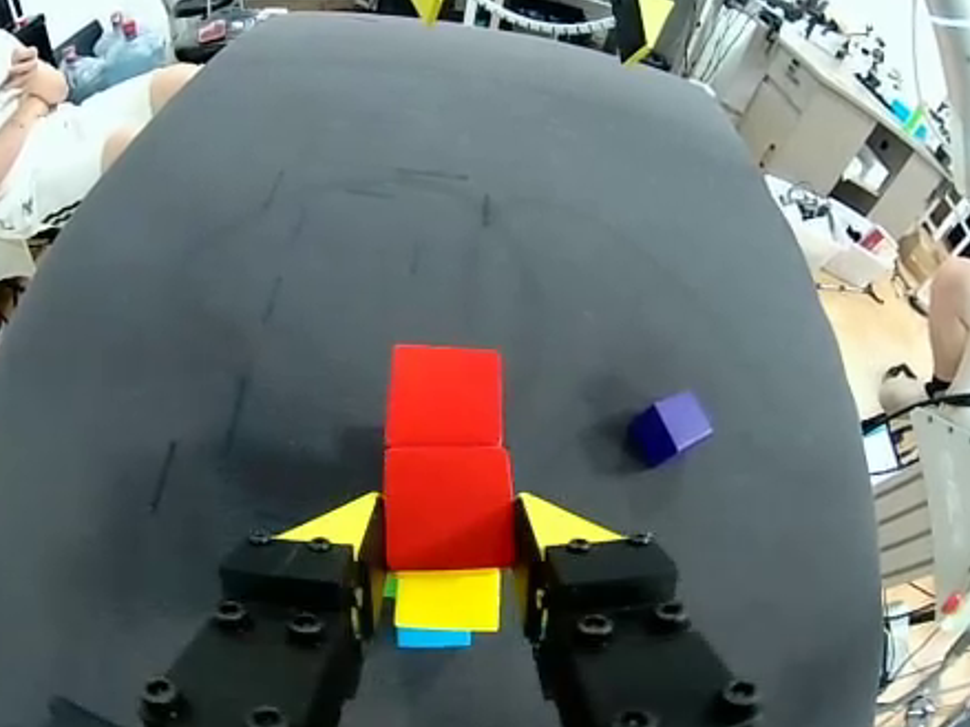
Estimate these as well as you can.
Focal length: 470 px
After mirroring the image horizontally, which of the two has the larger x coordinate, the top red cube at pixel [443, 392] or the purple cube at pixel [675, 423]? the top red cube
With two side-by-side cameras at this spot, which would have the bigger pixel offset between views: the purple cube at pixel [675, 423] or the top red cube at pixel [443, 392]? the top red cube
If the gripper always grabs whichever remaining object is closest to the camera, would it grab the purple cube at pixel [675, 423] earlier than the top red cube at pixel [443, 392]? no
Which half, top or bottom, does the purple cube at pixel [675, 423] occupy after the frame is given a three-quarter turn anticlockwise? bottom
